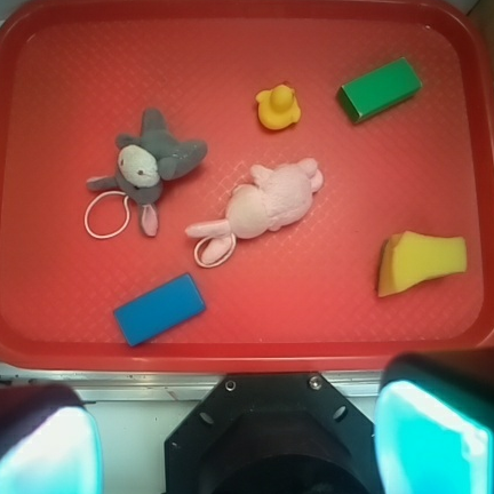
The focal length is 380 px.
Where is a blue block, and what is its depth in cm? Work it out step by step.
Location: (159, 310)
Endpoints: (121, 329), (198, 290)
Size in the image = sqrt((198 - 121)**2 + (329 - 290)**2) = 86 px
Actual size ~ 5.9 cm
Distance from the camera = focal length * actual size / size in the image = 380 * 5.9 / 86 = 26.1 cm
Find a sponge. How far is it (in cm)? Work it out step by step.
Location: (420, 263)
Endpoints: (379, 269), (464, 242)
Size in the image = sqrt((464 - 379)**2 + (269 - 242)**2) = 89 px
Actual size ~ 6.4 cm
Distance from the camera = focal length * actual size / size in the image = 380 * 6.4 / 89 = 27.3 cm
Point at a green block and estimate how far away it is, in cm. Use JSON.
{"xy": [381, 90], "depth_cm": 28.1}
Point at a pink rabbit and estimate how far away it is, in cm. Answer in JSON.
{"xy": [267, 207], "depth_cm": 25.4}
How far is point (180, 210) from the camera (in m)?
0.279
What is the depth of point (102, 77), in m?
0.287
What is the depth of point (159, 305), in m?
0.260
